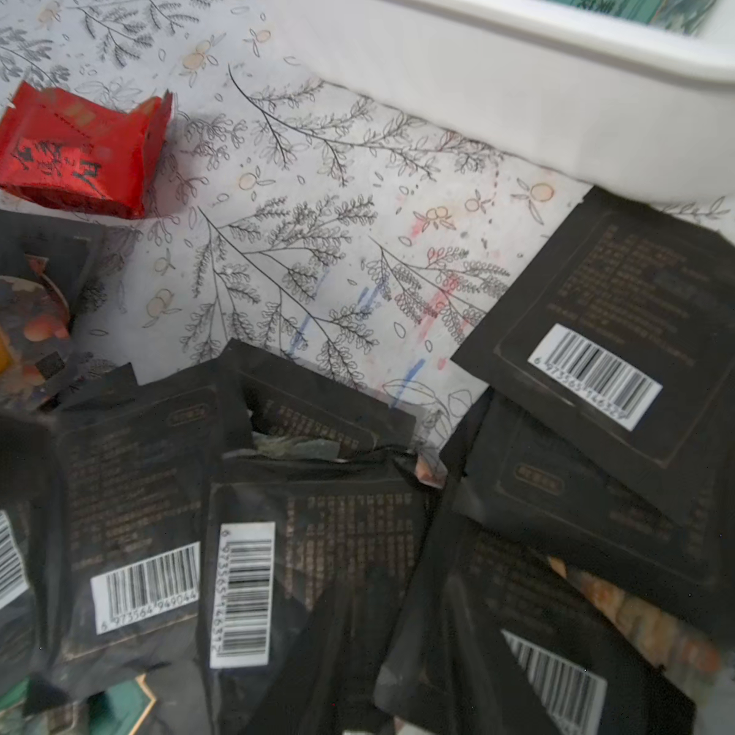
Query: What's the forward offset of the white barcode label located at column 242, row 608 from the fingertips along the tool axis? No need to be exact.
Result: 2 cm
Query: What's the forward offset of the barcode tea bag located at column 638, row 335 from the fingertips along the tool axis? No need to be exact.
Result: 6 cm
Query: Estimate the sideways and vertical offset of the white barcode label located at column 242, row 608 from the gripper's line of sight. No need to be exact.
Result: Left: 5 cm, down: 3 cm
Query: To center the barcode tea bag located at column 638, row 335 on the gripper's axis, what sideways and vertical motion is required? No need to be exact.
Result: Right: 7 cm, up: 4 cm
